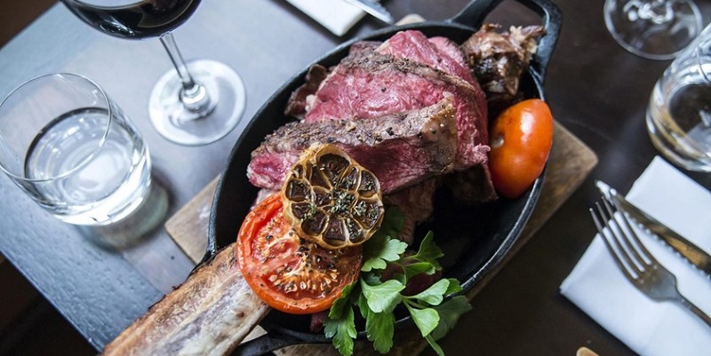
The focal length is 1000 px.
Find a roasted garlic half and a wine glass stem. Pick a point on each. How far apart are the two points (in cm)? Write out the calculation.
Roasted garlic half: at (331, 198), depth ≈ 58.4 cm
Wine glass stem: at (189, 85), depth ≈ 77.1 cm
Gap in the image plane ≈ 14.1 cm
Depth gap = 77.1 - 58.4 = 18.7 cm
Total distance = √(gap in the image plane² + depth gap²) = √(14.1² + 18.7²) = 23.4 cm
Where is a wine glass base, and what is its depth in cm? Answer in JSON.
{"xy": [193, 120], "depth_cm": 78.6}
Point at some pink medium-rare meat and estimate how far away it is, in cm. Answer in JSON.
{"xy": [368, 146], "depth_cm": 61.7}
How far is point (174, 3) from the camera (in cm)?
63.6
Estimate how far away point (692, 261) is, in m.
0.699
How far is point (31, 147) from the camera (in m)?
0.747
